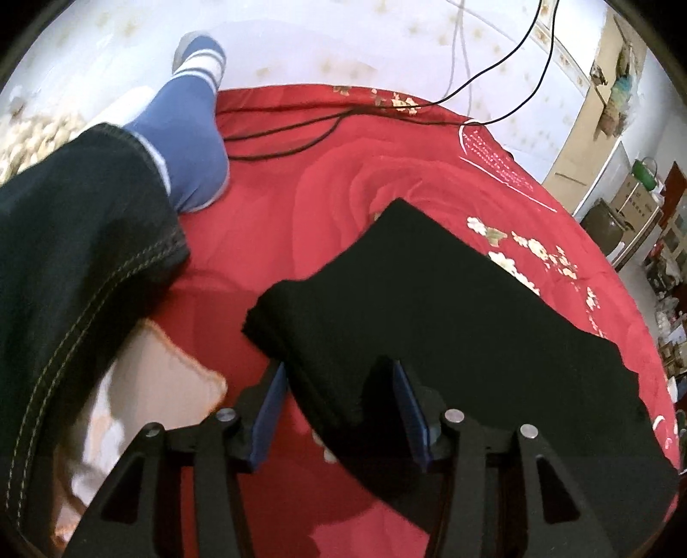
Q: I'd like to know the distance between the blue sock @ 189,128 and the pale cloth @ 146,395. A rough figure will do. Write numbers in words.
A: seven inches
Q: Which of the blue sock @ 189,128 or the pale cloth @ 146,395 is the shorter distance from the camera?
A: the pale cloth
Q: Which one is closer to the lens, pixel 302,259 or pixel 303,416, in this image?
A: pixel 303,416
